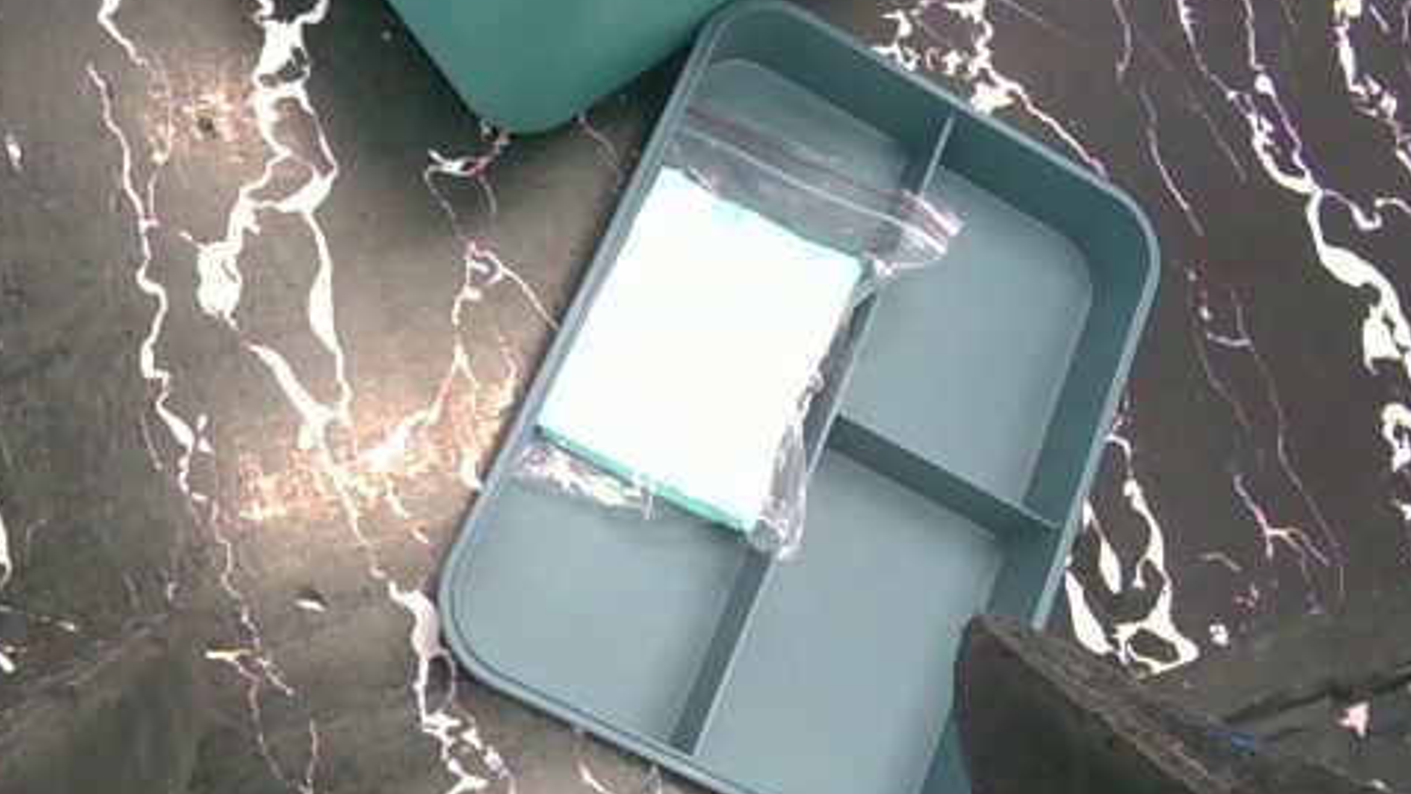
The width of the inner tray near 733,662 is 156 mm.
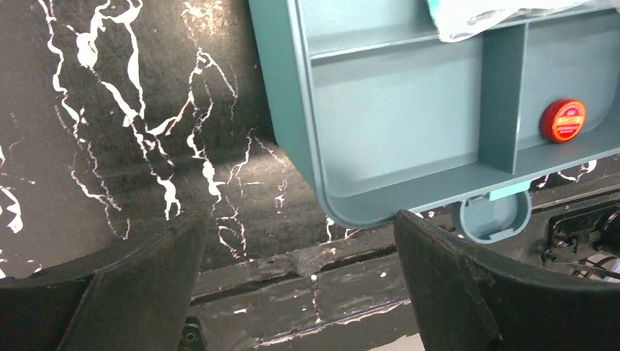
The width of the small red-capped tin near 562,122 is 27 mm.
